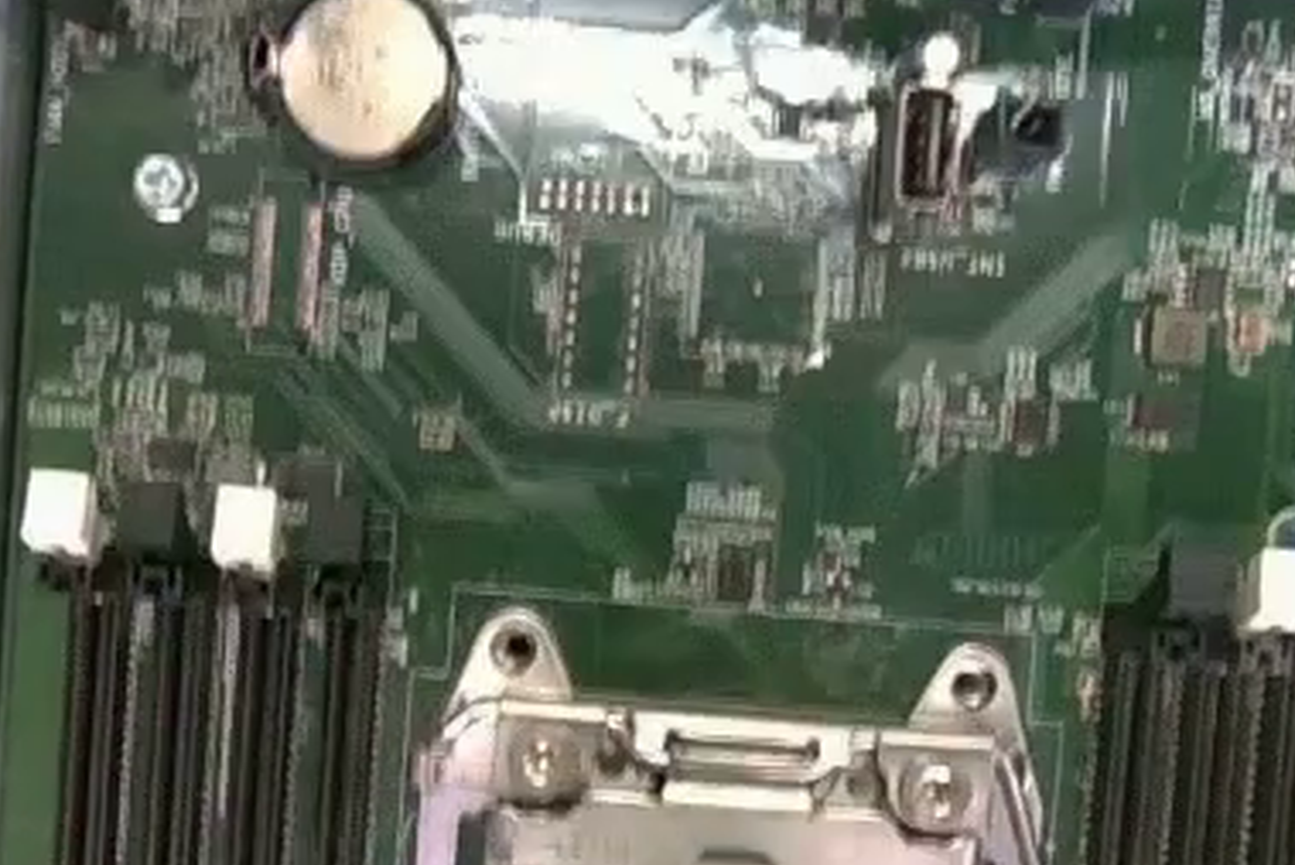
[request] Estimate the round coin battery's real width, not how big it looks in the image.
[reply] Approx. 22mm
